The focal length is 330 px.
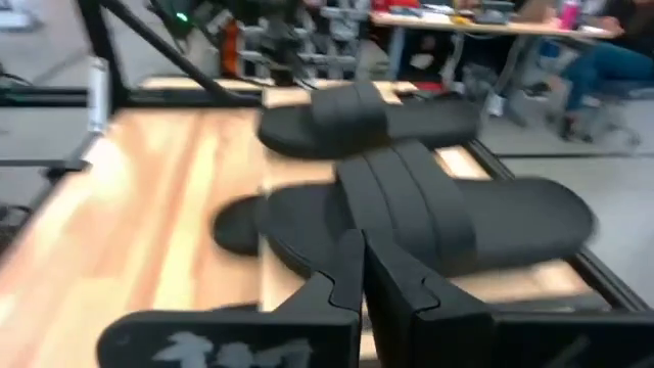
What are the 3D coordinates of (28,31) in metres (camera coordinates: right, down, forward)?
(-2.920, -1.495, 3.200)

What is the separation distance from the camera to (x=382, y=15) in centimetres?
208.8

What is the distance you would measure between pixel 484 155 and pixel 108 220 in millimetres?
624

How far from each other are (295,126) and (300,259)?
0.164 metres

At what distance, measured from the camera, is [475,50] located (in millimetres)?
2602

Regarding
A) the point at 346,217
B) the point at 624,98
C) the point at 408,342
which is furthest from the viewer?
the point at 624,98

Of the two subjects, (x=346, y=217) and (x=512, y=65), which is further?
(x=512, y=65)

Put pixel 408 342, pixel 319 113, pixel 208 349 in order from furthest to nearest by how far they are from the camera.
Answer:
pixel 319 113 > pixel 408 342 > pixel 208 349

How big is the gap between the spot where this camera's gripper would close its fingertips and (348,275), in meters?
0.038

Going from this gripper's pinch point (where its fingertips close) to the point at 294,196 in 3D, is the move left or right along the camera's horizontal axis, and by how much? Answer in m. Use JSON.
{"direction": "left", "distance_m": 0.037}

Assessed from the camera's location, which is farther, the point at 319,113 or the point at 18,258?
the point at 18,258

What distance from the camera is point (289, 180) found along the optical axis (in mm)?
307

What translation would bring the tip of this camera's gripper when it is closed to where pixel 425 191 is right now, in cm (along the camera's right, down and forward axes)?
(5.2, -1.4, 10.5)

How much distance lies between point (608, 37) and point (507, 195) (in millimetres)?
2860

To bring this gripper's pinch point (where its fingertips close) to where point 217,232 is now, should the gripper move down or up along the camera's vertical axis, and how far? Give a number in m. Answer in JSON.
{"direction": "down", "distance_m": 0.041}

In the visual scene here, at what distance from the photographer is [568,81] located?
93.43 inches

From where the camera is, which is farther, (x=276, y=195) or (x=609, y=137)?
(x=609, y=137)

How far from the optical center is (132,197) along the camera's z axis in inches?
19.12

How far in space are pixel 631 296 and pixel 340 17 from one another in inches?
80.15

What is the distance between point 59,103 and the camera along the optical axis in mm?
682

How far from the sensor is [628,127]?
270.3cm

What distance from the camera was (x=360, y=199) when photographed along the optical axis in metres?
0.219

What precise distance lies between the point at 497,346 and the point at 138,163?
61.9 centimetres

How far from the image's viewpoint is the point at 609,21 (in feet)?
7.552

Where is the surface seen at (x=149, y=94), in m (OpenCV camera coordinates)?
(-0.394, -0.199, 0.724)

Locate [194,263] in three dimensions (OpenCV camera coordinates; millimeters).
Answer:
(-163, 95, 402)

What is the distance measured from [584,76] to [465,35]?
0.854m
